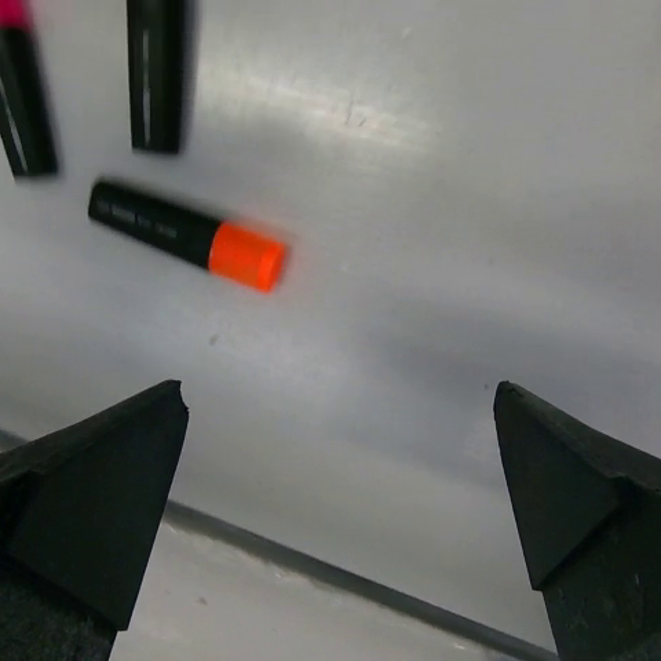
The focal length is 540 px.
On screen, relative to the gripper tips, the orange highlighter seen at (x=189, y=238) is higher.
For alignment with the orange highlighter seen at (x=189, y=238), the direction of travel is left.
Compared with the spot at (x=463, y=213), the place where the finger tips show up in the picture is lower.
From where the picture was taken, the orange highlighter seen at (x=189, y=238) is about 26.3cm away.
